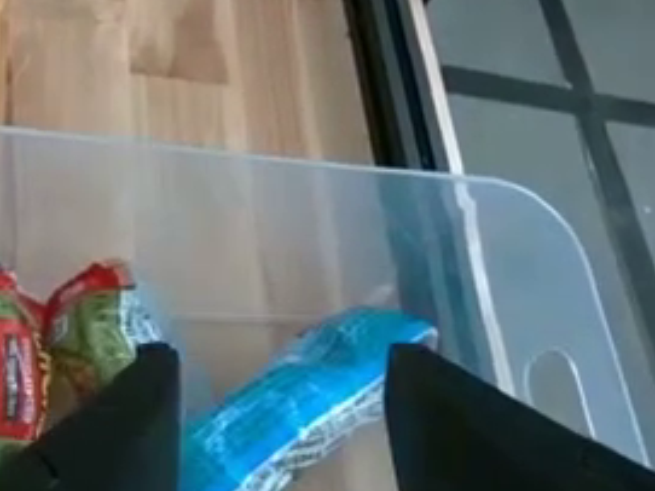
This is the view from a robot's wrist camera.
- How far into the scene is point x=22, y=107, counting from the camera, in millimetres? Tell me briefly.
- 259 mm.
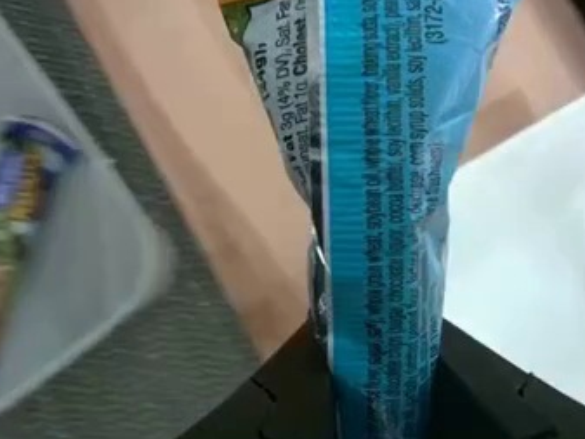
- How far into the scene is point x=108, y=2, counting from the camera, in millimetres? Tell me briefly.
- 321 mm.
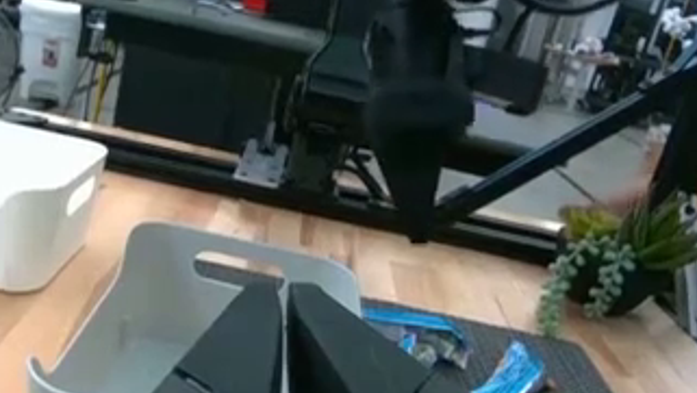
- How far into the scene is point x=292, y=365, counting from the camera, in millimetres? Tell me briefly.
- 91 mm.
